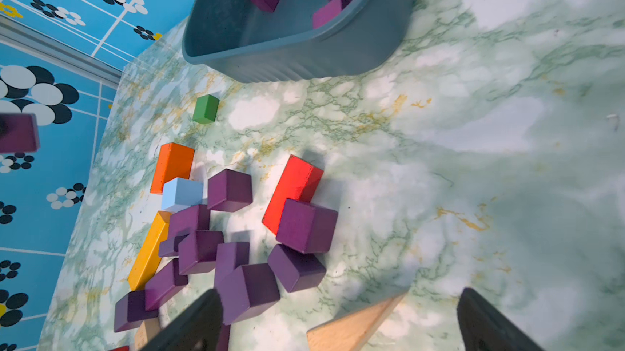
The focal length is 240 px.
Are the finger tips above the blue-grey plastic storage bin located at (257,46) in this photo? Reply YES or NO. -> NO
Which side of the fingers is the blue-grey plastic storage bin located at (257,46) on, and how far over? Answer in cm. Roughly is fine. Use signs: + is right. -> -6
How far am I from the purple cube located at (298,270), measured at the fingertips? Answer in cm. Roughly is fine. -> 7
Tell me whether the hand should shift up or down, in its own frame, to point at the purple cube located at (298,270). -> down
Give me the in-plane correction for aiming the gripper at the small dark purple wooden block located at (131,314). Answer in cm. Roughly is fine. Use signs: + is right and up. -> [-22, -16]
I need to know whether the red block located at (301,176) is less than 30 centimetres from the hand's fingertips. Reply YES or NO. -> YES
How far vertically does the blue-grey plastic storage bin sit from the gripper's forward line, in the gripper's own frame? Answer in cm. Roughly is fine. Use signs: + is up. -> 8
